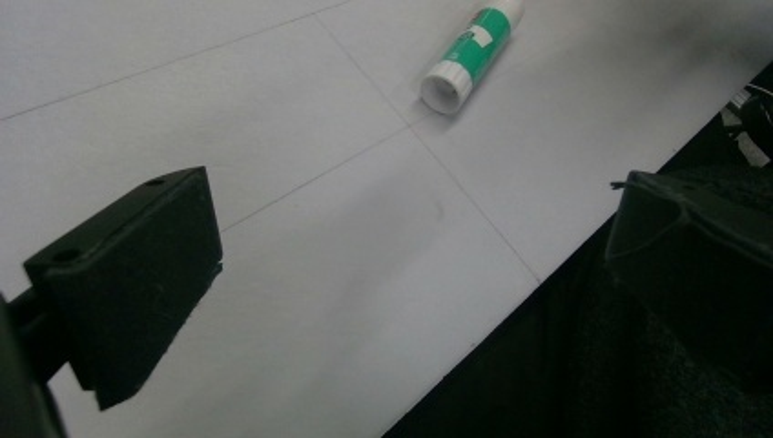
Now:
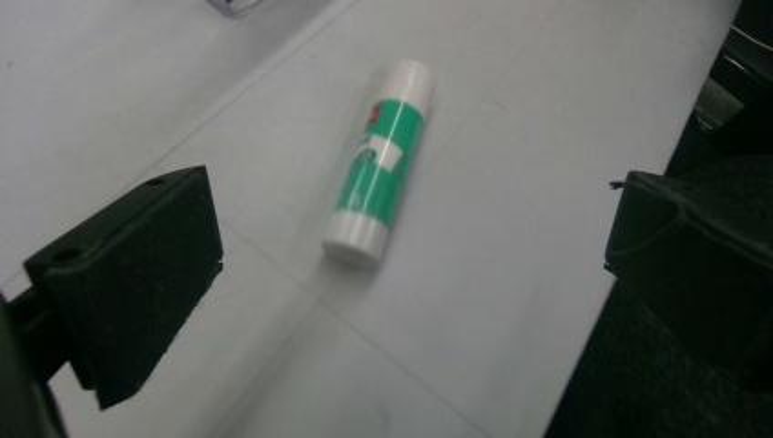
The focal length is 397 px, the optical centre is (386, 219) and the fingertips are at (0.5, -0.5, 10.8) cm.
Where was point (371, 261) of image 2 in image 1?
[454, 105]
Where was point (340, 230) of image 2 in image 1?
[440, 70]
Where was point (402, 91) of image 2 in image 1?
[499, 5]
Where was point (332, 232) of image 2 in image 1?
[434, 70]
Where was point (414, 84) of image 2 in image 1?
[509, 4]
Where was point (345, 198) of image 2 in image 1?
[447, 55]
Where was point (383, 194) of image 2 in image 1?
[474, 60]
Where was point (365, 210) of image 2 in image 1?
[461, 63]
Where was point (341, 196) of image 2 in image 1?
[444, 54]
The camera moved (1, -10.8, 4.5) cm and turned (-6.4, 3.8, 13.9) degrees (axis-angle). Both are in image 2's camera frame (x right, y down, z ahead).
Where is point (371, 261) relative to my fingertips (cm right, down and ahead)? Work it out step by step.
In image 1: (454, 105)
Lens distortion: small
Without the rotation = (454, 105) rotated by (6.4, -3.8, -13.9) degrees = (394, 46)
Shift in y = 46 - 261 = -215 px
Pixels from centre = 46 - 219 = -173 px
Depth = (focal length * move down - pixels from centre * move ahead) / shift = (397 * (-10.8) - (-173) * 4.5) / (-215) = (-4287.6 - (-778.5)) / (-215) = -3509.1 / (-215) = 16.3 cm
Right of the camera = (x - centre x) * depth / focal length = (371 - 386) * 16.3 / 397 = -0.6 cm
Down from the camera = (y - centre y) * depth / focal length = (261 - 219) * 16.3 / 397 = 1.7 cm
From the fingertips = (right, down, depth) - fingertips = (-0.6, 1.7, 16.3) - (0.5, -0.5, 10.8) = (-1.1, 2.2, 5.5) cm
Between the fingers? no
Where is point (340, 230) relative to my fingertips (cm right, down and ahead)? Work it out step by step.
In image 1: (440, 70)
Lens distortion: small
Without the rotation = (440, 70) rotated by (6.4, -3.8, -13.9) degrees = (371, 12)
Shift in y = 12 - 230 = -218 px
Pixels from centre = 12 - 219 = -207 px
Depth = (focal length * move down - pixels from centre * move ahead) / shift = (397 * (-10.8) - (-207) * 4.5) / (-218) = (-4287.6 - (-931.5)) / (-218) = -3356.1 / (-218) = 15.4 cm
Right of the camera = (x - centre x) * depth / focal length = (340 - 386) * 15.4 / 397 = -1.8 cm
Down from the camera = (y - centre y) * depth / focal length = (230 - 219) * 15.4 / 397 = 0.4 cm
From the fingertips = (right, down, depth) - fingertips = (-1.8, 0.4, 15.4) - (0.5, -0.5, 10.8) = (-2.3, 0.9, 4.6) cm
Between the fingers? no
